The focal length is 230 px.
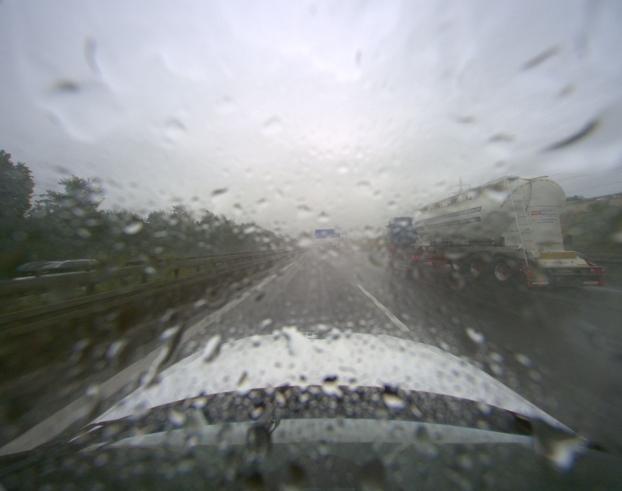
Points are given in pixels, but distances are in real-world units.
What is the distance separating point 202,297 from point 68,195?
37.3 m

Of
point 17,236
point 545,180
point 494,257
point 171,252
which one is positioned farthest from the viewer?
point 17,236

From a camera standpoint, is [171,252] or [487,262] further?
[171,252]

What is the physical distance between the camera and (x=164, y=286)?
20.5ft

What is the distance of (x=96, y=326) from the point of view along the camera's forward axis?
438 centimetres

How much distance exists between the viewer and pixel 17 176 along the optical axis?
903 inches

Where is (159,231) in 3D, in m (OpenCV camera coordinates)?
(-30.50, -2.51, 45.57)

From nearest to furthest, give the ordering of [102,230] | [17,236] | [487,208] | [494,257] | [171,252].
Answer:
[494,257], [487,208], [171,252], [17,236], [102,230]

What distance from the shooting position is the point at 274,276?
12.2 metres

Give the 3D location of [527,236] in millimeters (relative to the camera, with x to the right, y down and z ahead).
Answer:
(6770, -250, 7420)

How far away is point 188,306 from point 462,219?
10844 millimetres

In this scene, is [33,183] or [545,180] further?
[33,183]

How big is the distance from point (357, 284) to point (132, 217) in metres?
41.9

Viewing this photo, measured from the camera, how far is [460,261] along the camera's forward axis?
10.5m

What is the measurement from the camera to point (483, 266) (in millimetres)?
9006

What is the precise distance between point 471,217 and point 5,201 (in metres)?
38.1

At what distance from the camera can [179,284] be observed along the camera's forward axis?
22.0ft

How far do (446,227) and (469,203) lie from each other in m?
1.79

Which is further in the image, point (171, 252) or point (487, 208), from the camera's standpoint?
point (171, 252)

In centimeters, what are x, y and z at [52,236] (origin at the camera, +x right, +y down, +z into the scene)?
(-2949, -79, 2608)

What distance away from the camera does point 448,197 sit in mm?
11329

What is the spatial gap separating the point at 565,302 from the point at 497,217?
3133mm

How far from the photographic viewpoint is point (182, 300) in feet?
22.0
